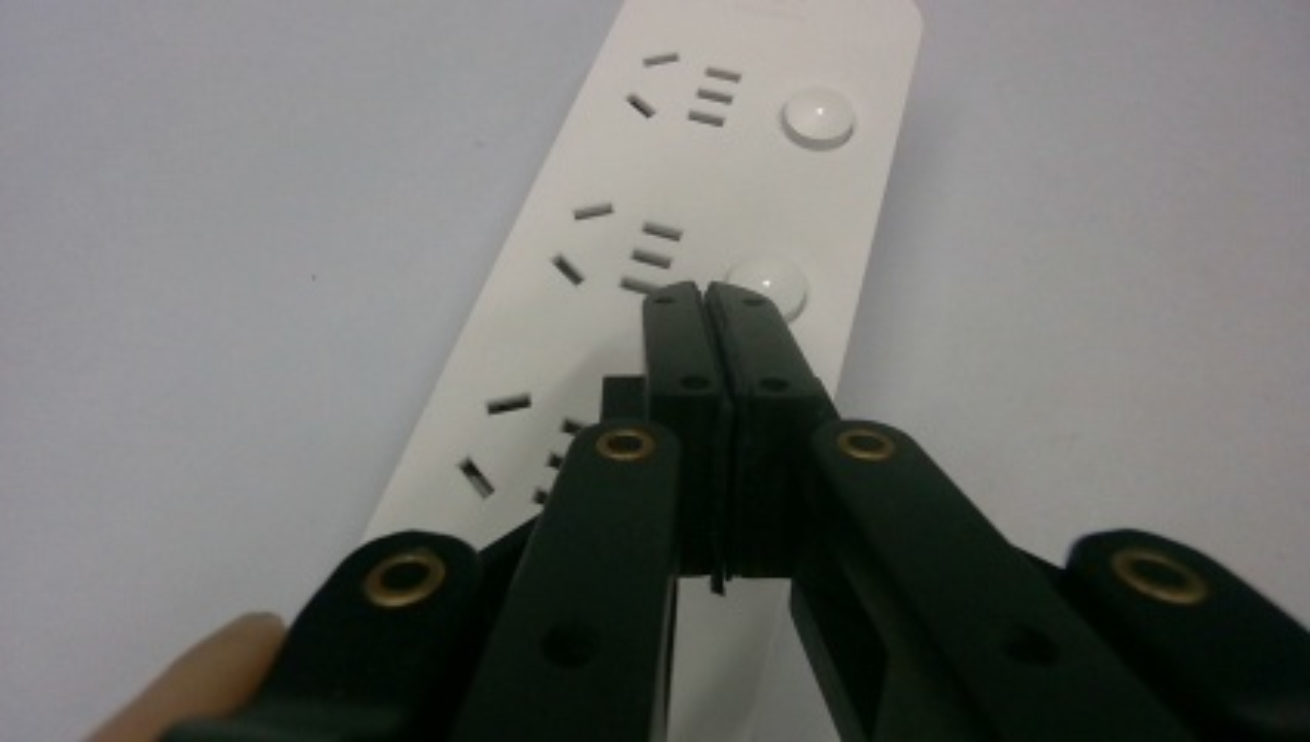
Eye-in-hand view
would the round white button at pixel (817, 112) be more than 3 centimetres across
Answer yes or no.
No
